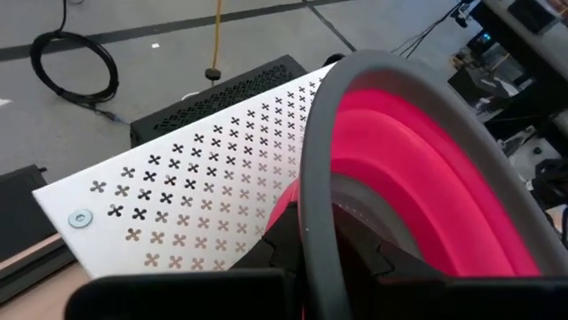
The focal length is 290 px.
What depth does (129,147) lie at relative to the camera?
1215mm

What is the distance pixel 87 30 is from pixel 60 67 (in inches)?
12.14

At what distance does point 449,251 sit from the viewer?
185mm

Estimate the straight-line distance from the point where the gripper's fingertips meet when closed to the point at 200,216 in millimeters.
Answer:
80

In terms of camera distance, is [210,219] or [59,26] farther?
[59,26]

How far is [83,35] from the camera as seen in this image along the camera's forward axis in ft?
4.672

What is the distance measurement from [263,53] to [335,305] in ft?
6.589

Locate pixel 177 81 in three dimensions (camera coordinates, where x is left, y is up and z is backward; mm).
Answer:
(572, 427, -1498)

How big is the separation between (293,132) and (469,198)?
0.129m

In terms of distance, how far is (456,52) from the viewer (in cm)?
342.9

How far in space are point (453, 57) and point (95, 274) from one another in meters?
3.968

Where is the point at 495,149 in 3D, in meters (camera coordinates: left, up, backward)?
(-0.128, 0.008, -0.174)

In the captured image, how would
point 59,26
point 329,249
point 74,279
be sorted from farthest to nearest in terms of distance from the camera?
point 59,26
point 74,279
point 329,249

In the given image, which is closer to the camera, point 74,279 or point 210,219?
point 210,219

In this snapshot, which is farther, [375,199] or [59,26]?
[59,26]

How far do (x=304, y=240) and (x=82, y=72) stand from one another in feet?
5.220

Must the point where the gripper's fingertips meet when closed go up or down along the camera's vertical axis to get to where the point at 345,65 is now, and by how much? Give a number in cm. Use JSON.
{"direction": "up", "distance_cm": 5.8}

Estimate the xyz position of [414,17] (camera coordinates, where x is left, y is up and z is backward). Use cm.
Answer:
(-153.6, 175.0, -342.3)

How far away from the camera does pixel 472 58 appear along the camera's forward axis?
334.5 cm

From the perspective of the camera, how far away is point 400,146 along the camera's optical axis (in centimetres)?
18.0

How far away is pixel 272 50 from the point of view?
1978 millimetres

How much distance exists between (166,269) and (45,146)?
1.288 metres

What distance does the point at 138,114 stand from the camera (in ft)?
4.296

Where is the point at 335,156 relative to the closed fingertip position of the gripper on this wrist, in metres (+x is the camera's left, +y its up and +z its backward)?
(-0.018, 0.023, -0.060)

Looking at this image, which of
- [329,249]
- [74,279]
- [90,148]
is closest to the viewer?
[329,249]

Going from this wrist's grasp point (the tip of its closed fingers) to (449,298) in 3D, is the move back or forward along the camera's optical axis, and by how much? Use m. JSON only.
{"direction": "back", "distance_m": 0.074}

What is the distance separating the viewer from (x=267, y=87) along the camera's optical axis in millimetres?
887
